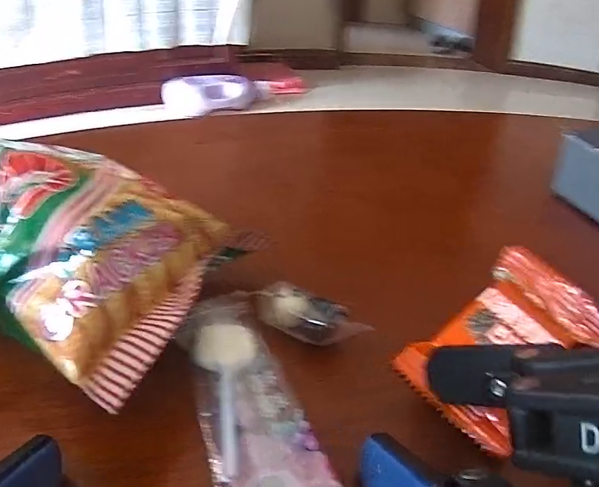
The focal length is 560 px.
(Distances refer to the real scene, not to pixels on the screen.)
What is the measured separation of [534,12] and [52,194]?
9.923 ft

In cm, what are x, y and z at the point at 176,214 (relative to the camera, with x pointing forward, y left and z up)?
(19.3, 4.3, 1.1)

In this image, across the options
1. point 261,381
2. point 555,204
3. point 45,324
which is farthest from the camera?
point 555,204

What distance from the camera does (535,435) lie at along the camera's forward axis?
11.3 centimetres

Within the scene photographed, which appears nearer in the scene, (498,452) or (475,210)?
(498,452)

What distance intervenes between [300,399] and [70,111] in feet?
5.722

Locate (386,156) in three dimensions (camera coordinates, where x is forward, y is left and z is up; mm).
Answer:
(359, -58, 58)

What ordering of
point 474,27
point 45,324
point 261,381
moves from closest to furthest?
point 45,324
point 261,381
point 474,27

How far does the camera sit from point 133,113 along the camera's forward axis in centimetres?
169.5

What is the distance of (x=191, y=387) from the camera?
179 millimetres

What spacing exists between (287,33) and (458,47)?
4.202ft

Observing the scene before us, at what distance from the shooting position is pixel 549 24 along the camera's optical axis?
8.695ft

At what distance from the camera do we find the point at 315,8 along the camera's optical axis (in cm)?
218.8

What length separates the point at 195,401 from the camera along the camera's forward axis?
17.4 centimetres

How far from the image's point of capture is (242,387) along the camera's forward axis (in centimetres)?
17.5

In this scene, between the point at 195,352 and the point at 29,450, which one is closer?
the point at 29,450

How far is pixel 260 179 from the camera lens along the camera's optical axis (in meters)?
0.314

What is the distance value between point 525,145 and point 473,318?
281 mm

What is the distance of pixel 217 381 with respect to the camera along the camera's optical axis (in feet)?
0.581

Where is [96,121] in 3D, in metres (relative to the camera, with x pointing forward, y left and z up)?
(1.631, 0.623, 0.398)

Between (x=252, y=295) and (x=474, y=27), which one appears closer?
(x=252, y=295)

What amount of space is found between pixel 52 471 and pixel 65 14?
1.697 m

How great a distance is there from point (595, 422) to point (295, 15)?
90.58 inches
